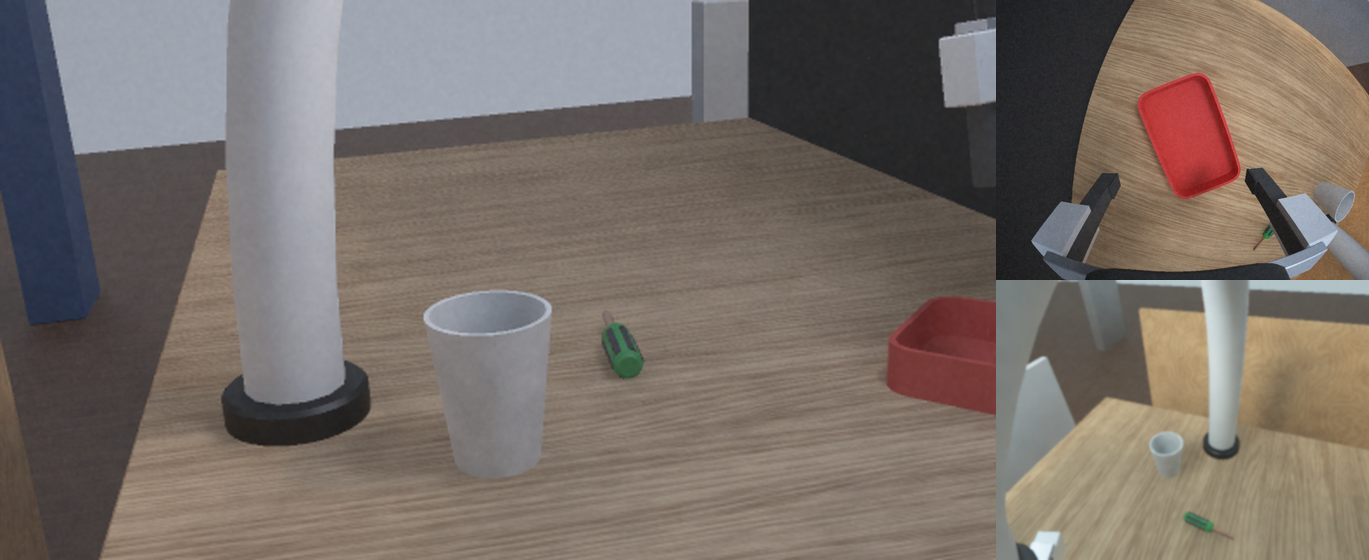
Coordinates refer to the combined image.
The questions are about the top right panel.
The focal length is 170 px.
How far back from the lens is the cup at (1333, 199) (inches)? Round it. 8
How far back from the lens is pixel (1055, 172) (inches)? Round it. 8
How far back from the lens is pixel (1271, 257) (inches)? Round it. 12
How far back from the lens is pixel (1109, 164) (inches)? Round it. 10
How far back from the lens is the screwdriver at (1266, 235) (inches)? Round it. 11
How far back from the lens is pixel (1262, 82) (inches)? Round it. 9
